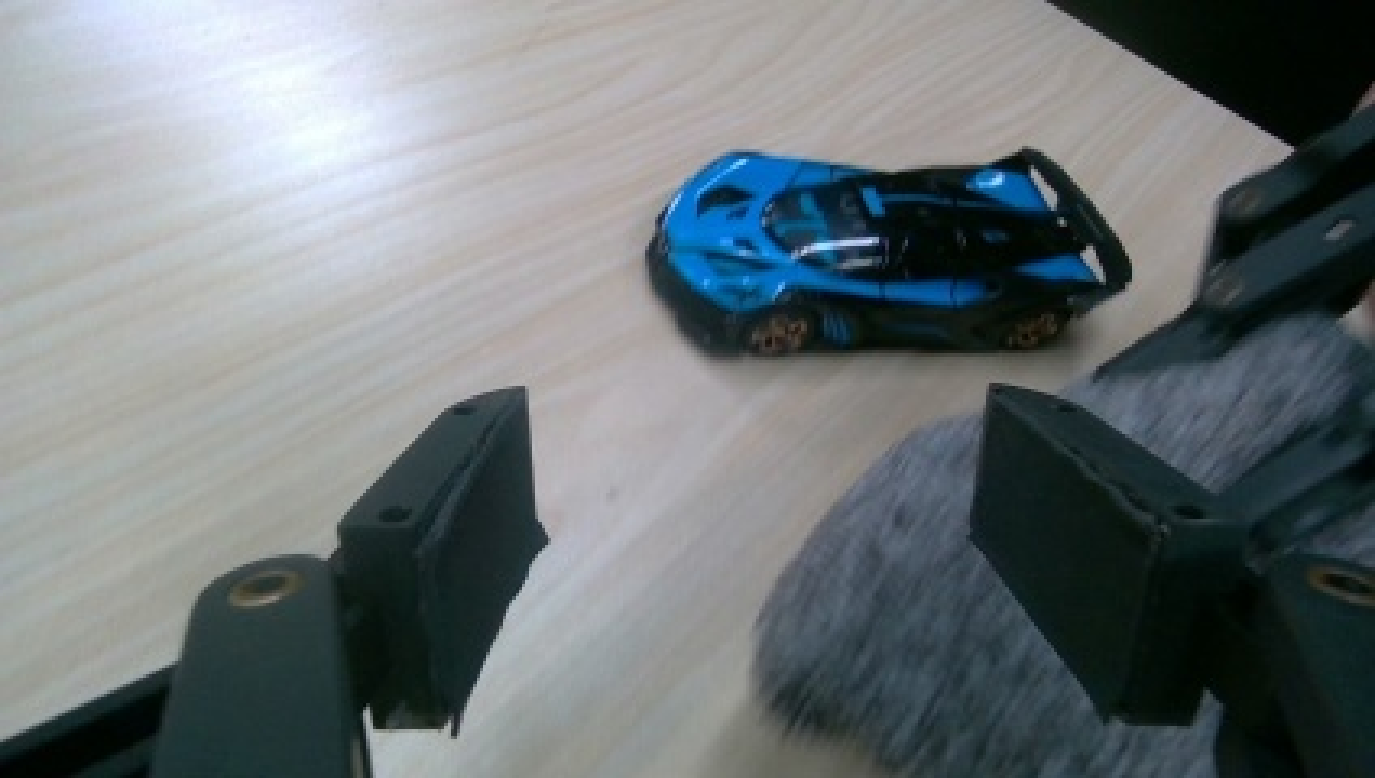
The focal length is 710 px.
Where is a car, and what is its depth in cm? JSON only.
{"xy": [809, 251], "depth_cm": 21.0}
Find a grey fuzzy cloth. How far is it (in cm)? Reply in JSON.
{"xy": [909, 666], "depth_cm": 13.3}
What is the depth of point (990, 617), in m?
0.130
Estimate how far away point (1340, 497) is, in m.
0.123
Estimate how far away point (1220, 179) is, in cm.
34.2
